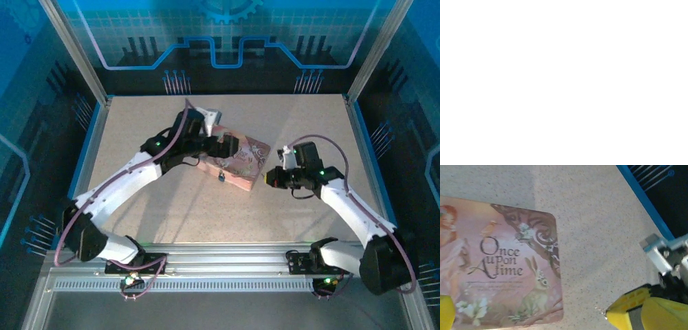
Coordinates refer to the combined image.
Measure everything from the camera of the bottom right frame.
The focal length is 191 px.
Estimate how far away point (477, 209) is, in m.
0.281
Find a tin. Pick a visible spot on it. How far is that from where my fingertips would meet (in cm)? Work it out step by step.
Where the fingertips would meet: pixel (547, 306), depth ≈ 9.3 cm
Tin: pixel (476, 261), depth ≈ 25.4 cm
Ahead = object depth - fingertip depth = 25.4 - 9.3 = 16.1 cm
Right of the fingertips ≈ -9.2 cm
Down from the fingertips ≈ -0.1 cm
Distance = √(ahead² + right² + down²) = √(16.1² + (-9.2)² + (-0.1)²) = 18.5 cm
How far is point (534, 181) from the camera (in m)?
0.457
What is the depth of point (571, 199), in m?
0.485
